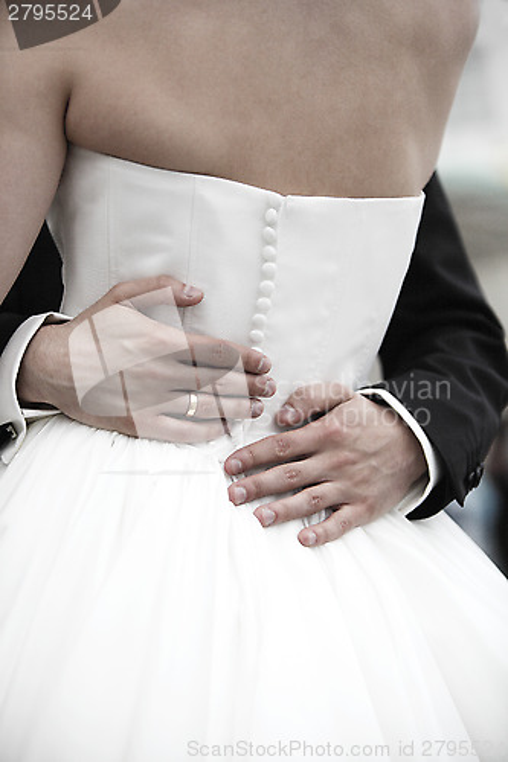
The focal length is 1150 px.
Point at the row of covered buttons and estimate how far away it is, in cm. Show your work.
Position in the image: (266, 275)
Endpoints: (257, 348), (275, 200)
Size in the image = sqrt((275 - 257)**2 + (348 - 200)**2) = 149 px
Actual size ~ 11.1 cm
Distance = focal length * actual size / size in the image = 1150 * 11.1 / 149 = 85.7 cm
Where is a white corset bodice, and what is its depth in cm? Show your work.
Position in the image: (241, 259)
Endpoints: (52, 208), (394, 302)
Size in the image = sqrt((394 - 52)**2 + (302 - 208)**2) = 355 px
Actual size ~ 26.4 cm
Distance = focal length * actual size / size in the image = 1150 * 26.4 / 355 = 85.5 cm
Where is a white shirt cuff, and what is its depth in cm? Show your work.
Position in the image: (426, 448)
Endpoints: (385, 389), (426, 497)
Size in the image = sqrt((426 - 385)**2 + (497 - 389)**2) = 116 px
Actual size ~ 9.2 cm
Distance = focal length * actual size / size in the image = 1150 * 9.2 / 116 = 91.2 cm
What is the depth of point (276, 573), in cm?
77.2
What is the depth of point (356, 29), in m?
0.842
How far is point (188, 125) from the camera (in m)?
0.814
